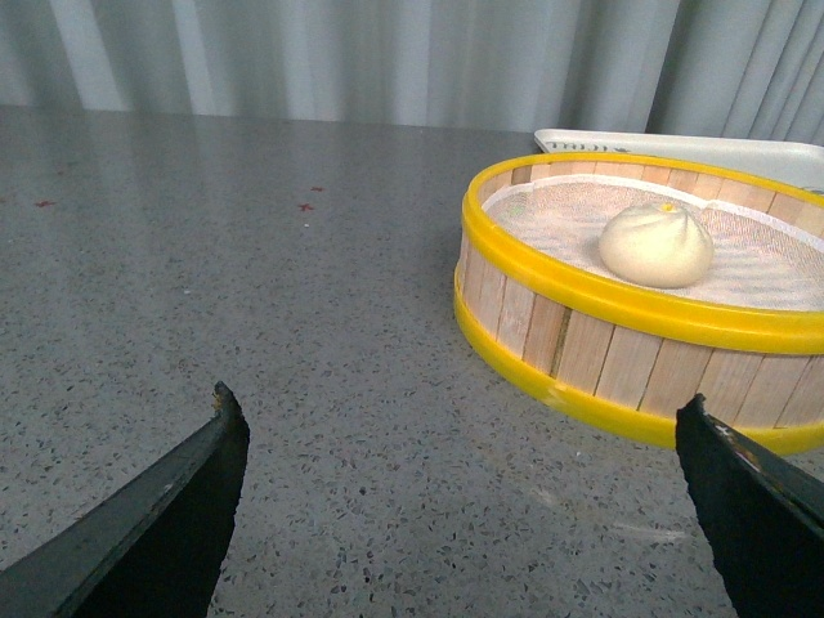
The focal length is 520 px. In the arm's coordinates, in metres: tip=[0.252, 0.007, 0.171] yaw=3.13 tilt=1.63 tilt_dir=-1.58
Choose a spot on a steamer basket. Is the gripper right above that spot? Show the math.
Steamer basket: pixel (618, 349)
Spot straight below the gripper: below the image
Gap right in the image ≈ 0.073 m
Gap up in the image ≈ 0.092 m
Image right, in the arm's axes = (cos(yaw), sin(yaw)) = (cos(3.13), sin(3.13)) = (-1.000, 0.012)
Image up, in the arm's axes = (-sin(yaw), cos(yaw)) = (-0.012, -1.000)
Move = gap right × image right + gap up × image up = 0.073 × (-1.000, 0.012) + 0.092 × (-0.012, -1.000) = (-0.074, -0.091) m
New position = tip + move = (0.252, 0.007) + (-0.074, -0.091) = (0.178, -0.084) m
Distance to move = √((-0.074)² + (-0.091)²) = 0.117 m
Lined up (within 0.02 m)? 0.117 ≥ 0.02, so no
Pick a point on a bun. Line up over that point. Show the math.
Bun: pixel (657, 246)
Spot straight below the gripper: below the image
Gap right in the image ≈ 0.118 m
Gap up in the image ≈ 0.170 m
Image right, in the arm's axes = (cos(yaw), sin(yaw)) = (cos(3.13), sin(3.13)) = (-1.000, 0.012)
Image up, in the arm's axes = (-sin(yaw), cos(yaw)) = (-0.012, -1.000)
Move = gap right × image right + gap up × image up = 0.118 × (-1.000, 0.012) + 0.170 × (-0.012, -1.000) = (-0.120, -0.169) m
New position = tip + move = (0.252, 0.007) + (-0.120, -0.169) = (0.132, -0.162) m
Distance to move = √((-0.120)² + (-0.169)²) = 0.207 m
Already lined up (within 0.02 m)? 0.207 ≥ 0.02, so no
